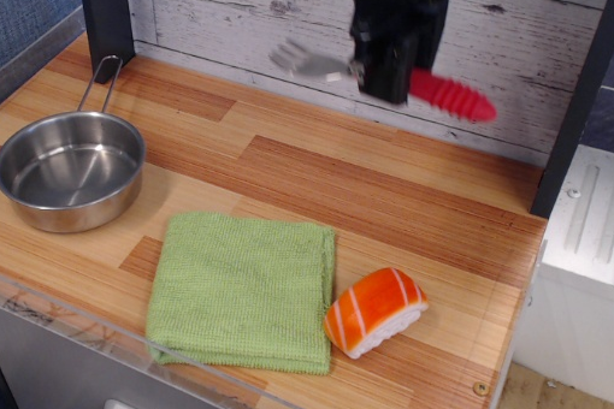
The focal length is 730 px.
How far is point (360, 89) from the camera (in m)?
0.410
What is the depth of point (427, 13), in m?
0.393
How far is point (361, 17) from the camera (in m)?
0.358
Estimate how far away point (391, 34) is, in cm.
36.8
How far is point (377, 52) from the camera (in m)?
0.369
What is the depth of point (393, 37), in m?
0.369
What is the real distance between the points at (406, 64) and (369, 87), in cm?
3.6
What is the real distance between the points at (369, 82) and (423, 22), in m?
0.043
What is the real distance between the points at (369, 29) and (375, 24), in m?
0.005
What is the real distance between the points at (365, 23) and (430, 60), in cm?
7.8
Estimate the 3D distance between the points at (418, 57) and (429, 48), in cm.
1.0
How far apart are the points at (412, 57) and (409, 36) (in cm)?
1.5
